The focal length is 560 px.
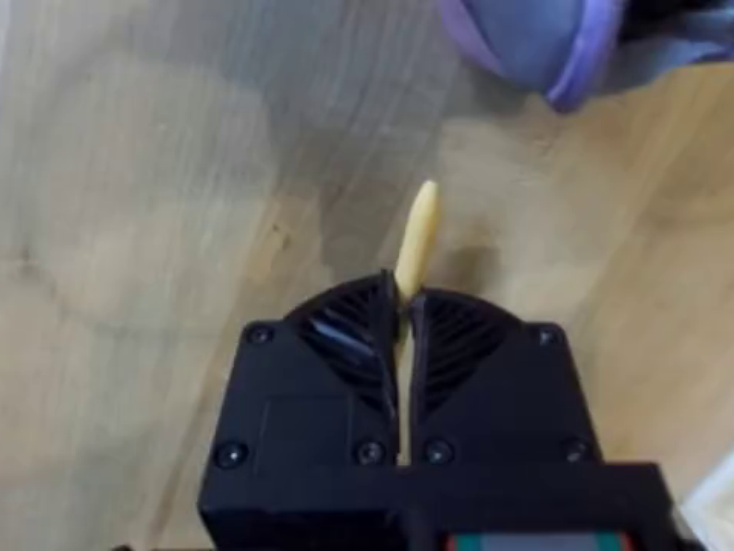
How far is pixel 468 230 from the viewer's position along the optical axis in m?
0.214

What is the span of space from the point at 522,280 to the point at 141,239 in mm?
147

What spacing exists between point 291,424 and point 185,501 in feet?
0.548

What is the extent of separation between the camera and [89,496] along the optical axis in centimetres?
26.2

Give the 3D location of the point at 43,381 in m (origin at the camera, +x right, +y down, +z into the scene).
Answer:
(-0.130, 0.043, 0.234)

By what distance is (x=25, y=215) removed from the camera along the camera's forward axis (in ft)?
0.668

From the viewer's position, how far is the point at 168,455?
25.4cm

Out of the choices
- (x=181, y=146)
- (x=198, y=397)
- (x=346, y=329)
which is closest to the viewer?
(x=346, y=329)

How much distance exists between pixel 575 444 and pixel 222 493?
76mm

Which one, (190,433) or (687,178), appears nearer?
(687,178)

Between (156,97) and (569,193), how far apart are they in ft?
0.493

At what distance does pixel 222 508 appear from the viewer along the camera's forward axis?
110 mm

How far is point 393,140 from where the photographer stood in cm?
19.7

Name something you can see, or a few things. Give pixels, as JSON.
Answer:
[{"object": "tan-yellow pen", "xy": [418, 238]}]

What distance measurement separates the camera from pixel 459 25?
0.173 meters

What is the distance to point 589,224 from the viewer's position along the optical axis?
215 millimetres

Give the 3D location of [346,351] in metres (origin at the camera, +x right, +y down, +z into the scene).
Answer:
(-0.005, 0.021, 0.155)

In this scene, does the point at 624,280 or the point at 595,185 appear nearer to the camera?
the point at 595,185
